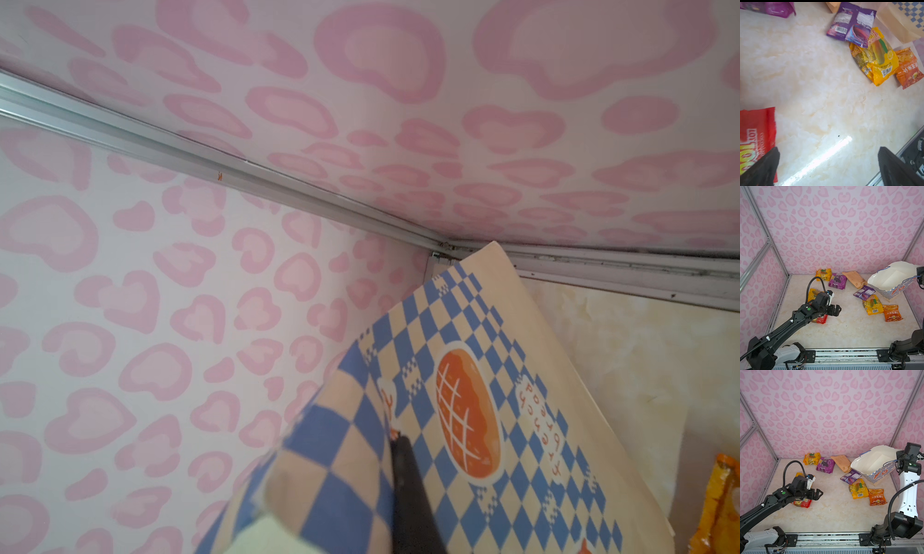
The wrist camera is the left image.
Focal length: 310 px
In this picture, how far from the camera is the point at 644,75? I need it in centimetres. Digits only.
13.2
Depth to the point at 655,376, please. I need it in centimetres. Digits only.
30.6
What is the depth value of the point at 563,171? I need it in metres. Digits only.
0.237
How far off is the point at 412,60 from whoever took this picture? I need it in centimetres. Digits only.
16.0
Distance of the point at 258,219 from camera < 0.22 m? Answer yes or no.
No.
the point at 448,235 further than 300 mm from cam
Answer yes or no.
Yes.
